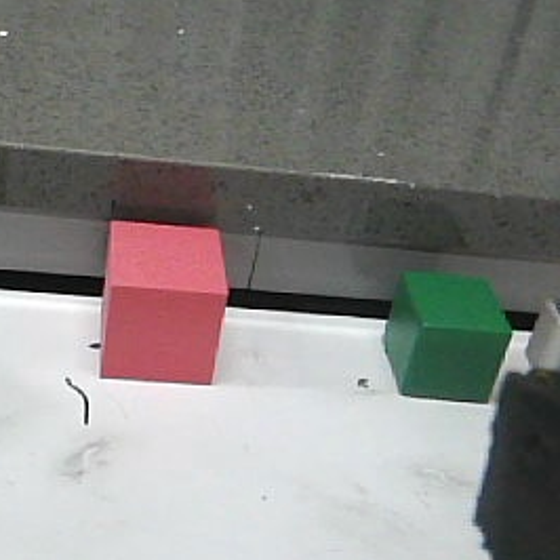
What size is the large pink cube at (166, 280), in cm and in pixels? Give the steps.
Physical size ≈ 8.1 cm
Edge pixels: (159, 378), (170, 225)
Size in pixels = √((170 - 159)² + (378 - 225)²) = 153 px
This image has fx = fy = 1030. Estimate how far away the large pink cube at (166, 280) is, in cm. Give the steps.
Depth = focal length × physical size / size in pixels = 1030 × 8.1 / 153 = 54.5 cm
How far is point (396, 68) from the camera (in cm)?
70.9
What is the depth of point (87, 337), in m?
0.566
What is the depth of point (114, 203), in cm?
57.0
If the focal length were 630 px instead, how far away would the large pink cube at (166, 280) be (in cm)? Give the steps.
Depth = focal length × physical size / size in pixels = 630 × 8.1 / 153 = 33.4 cm
